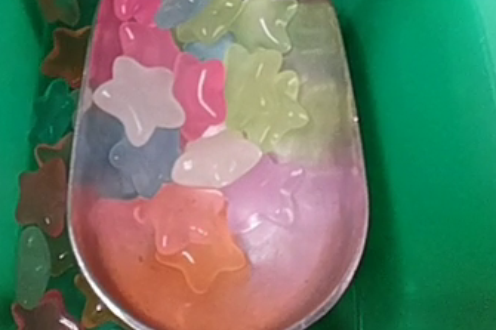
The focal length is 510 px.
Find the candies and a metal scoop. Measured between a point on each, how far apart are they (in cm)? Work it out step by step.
Candies: pixel (200, 150), depth ≈ 10.8 cm
Metal scoop: pixel (243, 299), depth ≈ 9.3 cm
Gap in the image plane ≈ 2.9 cm
Depth gap = 10.8 − 9.3 = 1.5 cm
Distance = √(gap in the image plane² + depth gap²) = √(2.9² + 1.5²) = 3.3 cm
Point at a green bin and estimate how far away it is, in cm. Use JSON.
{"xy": [450, 136], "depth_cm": 9.3}
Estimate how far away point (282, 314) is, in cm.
9.1
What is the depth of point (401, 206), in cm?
11.2
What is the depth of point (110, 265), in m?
0.095
